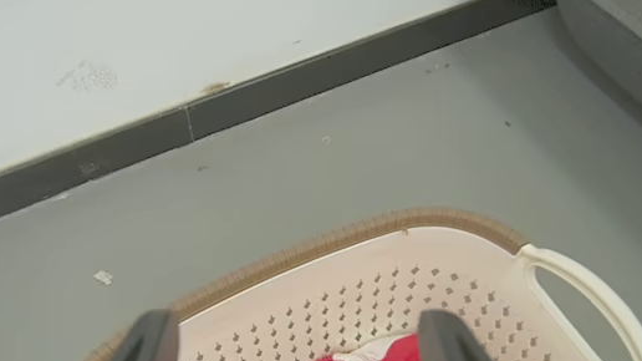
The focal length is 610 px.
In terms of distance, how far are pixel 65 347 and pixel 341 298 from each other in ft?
0.782

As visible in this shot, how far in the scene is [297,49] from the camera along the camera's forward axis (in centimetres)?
59.8

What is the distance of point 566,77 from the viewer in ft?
2.159

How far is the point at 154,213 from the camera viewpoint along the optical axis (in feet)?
1.807

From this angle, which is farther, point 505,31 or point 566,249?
point 505,31

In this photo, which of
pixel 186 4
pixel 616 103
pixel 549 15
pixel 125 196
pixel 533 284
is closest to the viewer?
pixel 533 284

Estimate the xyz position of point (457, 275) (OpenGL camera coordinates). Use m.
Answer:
(0.086, -0.061, -0.384)

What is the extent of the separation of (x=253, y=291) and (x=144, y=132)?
28.4 centimetres

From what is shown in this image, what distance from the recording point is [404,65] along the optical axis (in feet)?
2.198

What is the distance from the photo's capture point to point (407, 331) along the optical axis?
432mm

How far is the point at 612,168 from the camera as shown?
1.908 ft

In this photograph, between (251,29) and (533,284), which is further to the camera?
(251,29)

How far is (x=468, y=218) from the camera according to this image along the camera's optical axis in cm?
35.2

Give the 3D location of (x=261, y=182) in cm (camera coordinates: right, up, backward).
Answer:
(-5.5, -0.3, -57.3)

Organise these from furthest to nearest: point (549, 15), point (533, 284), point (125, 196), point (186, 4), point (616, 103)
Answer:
point (549, 15), point (616, 103), point (125, 196), point (186, 4), point (533, 284)

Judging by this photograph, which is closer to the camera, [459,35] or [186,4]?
[186,4]

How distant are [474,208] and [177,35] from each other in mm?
298

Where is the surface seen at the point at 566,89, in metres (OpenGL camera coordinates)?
(0.254, 0.093, -0.647)

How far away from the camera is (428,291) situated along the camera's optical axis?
403 millimetres

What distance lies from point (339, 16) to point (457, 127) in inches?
6.17

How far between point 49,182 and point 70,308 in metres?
0.127

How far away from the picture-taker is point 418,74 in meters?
0.662

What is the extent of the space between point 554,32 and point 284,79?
0.315 meters
